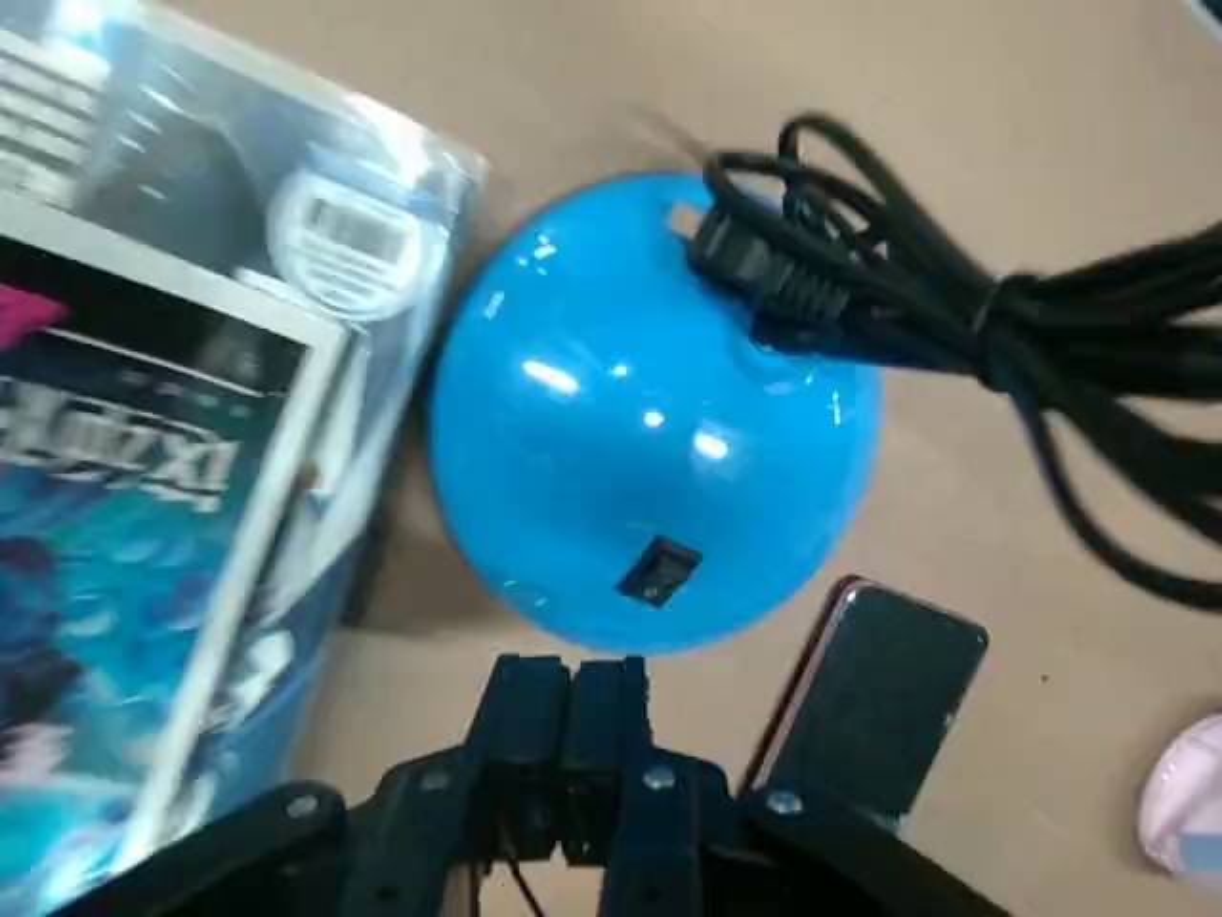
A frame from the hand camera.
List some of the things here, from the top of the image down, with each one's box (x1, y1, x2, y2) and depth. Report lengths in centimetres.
plastic wrapped book: [0, 0, 483, 915]; 16.4 cm
black cable bundle: [689, 113, 1222, 611]; 14.3 cm
blue dome lamp: [430, 174, 880, 653]; 19.9 cm
black smartphone: [741, 577, 987, 831]; 26.5 cm

